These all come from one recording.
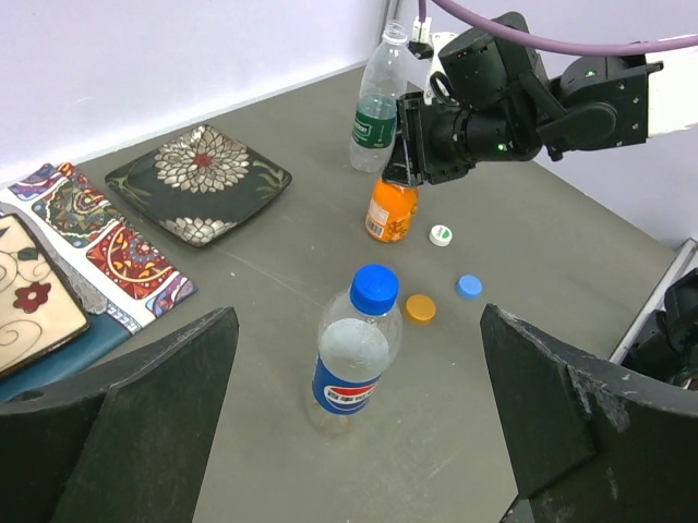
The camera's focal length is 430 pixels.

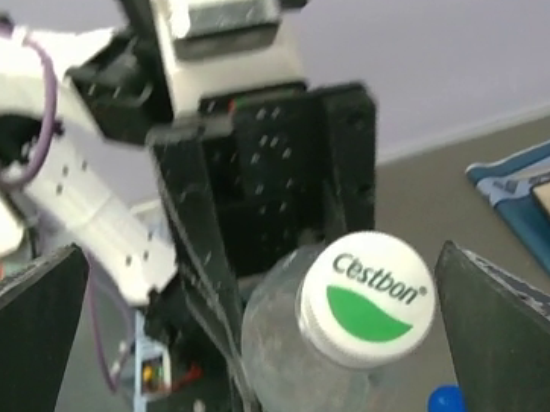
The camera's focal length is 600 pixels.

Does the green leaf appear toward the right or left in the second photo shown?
right
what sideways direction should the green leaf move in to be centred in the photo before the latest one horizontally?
right
